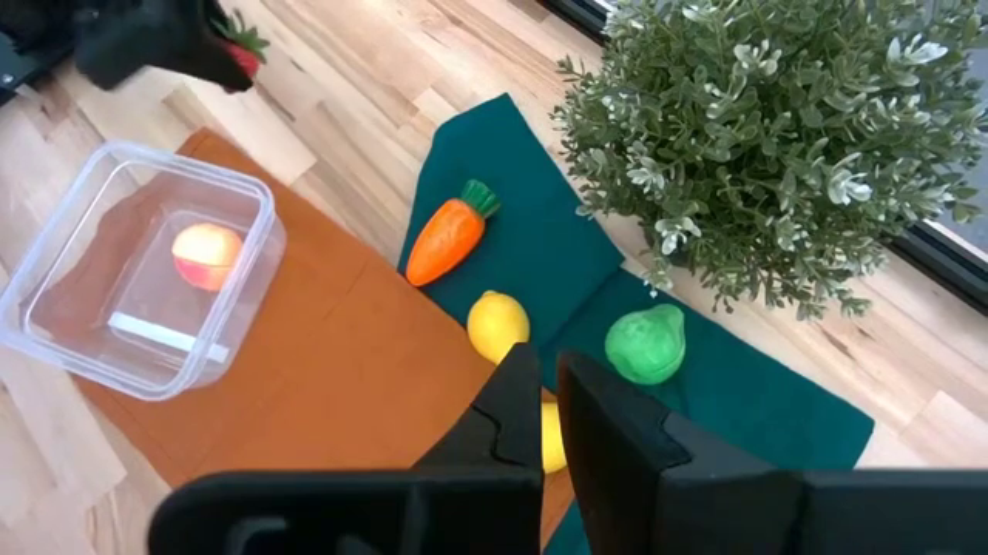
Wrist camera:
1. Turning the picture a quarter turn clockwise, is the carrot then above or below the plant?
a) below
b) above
b
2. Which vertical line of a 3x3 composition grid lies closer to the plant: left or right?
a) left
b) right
b
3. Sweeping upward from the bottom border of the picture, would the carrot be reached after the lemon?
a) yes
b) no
a
